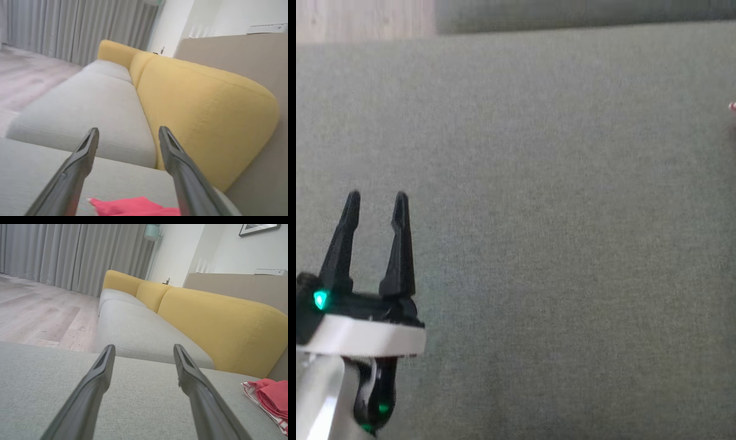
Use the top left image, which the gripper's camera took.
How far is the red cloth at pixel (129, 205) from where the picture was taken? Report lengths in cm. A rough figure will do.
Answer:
21 cm, roughly.
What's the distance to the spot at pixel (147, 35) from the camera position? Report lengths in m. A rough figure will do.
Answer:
3.38 m, roughly.
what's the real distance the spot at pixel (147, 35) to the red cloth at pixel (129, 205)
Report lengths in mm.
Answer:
Straight line: 3614 mm.
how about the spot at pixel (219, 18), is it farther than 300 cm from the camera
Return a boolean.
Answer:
false
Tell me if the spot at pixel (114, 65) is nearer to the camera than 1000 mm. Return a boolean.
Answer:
false
